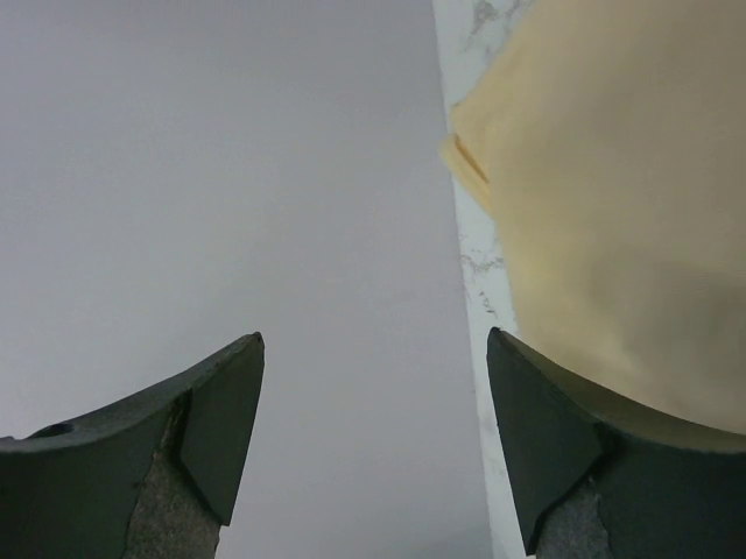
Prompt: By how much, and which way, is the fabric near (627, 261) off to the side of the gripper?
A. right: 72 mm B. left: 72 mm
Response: A.

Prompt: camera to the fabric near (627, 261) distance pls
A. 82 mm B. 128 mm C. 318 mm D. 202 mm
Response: B.

